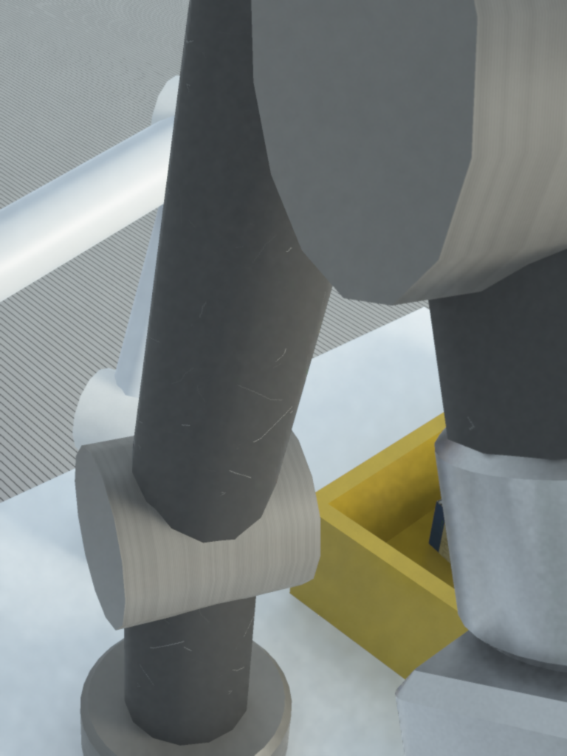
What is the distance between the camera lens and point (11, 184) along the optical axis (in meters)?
2.756

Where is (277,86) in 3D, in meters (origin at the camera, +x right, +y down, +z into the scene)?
(-0.001, -0.056, 0.230)

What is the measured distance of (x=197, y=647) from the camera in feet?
1.862

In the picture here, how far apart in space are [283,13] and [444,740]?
13.7 cm

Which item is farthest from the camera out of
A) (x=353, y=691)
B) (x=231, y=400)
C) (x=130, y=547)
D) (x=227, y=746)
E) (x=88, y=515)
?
(x=353, y=691)

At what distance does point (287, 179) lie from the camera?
0.764ft

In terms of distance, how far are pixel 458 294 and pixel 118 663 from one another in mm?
489

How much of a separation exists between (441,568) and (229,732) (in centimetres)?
21.5

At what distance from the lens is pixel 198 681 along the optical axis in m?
0.581

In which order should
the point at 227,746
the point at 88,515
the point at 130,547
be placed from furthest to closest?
the point at 227,746 → the point at 88,515 → the point at 130,547

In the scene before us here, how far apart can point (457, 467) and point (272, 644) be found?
0.516 metres

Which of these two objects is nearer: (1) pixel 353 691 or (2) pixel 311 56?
(2) pixel 311 56

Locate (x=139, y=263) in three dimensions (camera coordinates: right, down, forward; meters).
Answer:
(-0.301, -0.240, 2.497)

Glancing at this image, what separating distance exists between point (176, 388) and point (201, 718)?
0.220m

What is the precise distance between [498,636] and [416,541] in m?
0.579

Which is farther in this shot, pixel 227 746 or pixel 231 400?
pixel 227 746

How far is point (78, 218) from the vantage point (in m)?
0.644

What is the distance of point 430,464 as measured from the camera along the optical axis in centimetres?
78.7

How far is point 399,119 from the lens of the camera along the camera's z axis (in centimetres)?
18.7

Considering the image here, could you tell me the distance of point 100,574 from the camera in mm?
558

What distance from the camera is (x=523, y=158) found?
0.568 feet

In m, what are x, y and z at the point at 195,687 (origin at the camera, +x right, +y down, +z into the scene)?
(-0.043, 0.151, 0.583)

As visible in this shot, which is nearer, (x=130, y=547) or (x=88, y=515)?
(x=130, y=547)
